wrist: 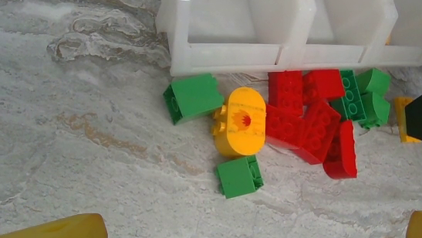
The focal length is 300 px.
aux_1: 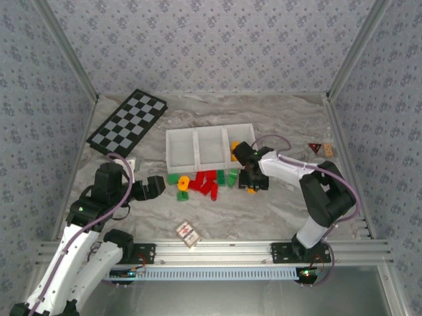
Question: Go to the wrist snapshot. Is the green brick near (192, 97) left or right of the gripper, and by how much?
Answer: Left: 2.0 in.

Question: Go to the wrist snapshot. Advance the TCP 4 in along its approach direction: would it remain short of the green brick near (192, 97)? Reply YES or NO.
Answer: YES.

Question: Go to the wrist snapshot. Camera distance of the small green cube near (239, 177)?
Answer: Approximately 10.5 in.

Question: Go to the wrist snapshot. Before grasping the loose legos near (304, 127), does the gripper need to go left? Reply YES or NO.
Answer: NO.

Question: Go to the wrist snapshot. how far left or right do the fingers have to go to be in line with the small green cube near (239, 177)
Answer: Left: 0.5 in.

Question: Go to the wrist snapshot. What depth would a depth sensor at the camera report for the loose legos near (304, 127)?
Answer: Approximately 12.3 in.

